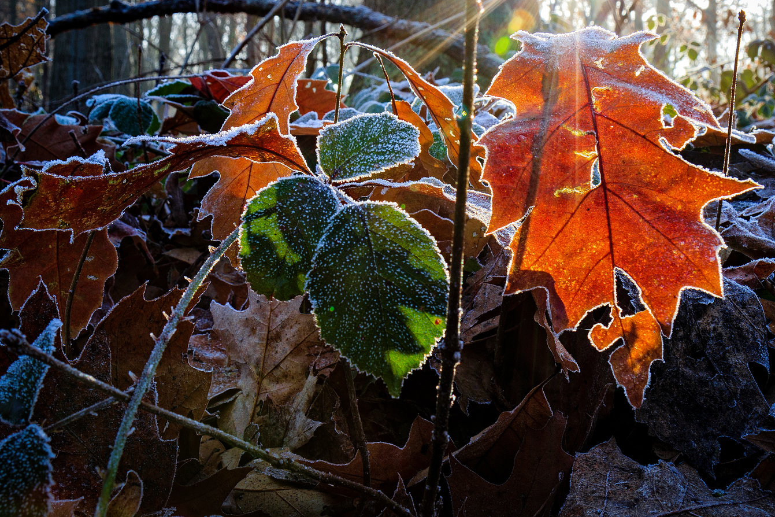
For the dark stick seen at (x=730, y=115) and the small green leaf cluster seen at (x=352, y=250), how much farther from the camera is the first, in cm? Round it. 10 cm.
How far is the orange autumn leaf seen at (x=611, y=209) from where the picture was taken, in cm? Round it. 26 cm.
depth of the surface at (x=100, y=431)
I need it in cm. Round it. 26 cm.
